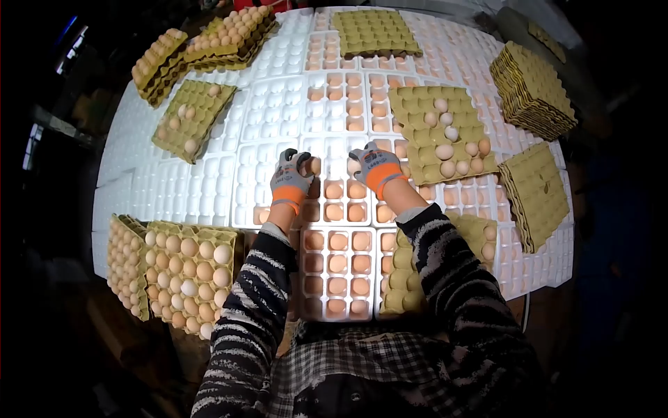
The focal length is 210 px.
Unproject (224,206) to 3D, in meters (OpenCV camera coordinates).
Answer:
(-0.329, 0.001, 0.531)

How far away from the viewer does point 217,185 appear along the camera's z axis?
0.539 metres

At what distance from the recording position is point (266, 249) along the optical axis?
0.375 meters

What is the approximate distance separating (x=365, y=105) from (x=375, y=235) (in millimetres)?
365

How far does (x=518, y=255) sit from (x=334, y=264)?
59.4 centimetres

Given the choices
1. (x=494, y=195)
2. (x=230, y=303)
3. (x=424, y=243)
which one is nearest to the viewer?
(x=230, y=303)

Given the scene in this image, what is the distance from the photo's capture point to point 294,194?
421 mm

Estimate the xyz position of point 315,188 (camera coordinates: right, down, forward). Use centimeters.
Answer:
(-7.2, -4.6, 54.7)

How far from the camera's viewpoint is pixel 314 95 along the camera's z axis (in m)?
0.598

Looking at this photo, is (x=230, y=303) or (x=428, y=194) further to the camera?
(x=428, y=194)

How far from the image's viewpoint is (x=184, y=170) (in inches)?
21.38

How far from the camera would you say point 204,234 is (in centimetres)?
40.0

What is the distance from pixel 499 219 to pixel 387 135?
0.427 m

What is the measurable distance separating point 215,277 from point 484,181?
755 mm

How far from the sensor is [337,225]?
20.10 inches

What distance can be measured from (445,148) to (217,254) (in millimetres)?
589

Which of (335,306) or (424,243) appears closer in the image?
(424,243)

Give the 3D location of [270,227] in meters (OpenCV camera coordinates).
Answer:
(-0.135, 0.039, 0.378)

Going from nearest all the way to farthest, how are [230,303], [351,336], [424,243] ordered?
1. [230,303]
2. [424,243]
3. [351,336]

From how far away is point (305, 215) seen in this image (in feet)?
1.756

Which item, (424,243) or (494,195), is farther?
(494,195)

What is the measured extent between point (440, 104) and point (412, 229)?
0.392 metres

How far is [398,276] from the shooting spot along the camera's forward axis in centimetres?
47.7
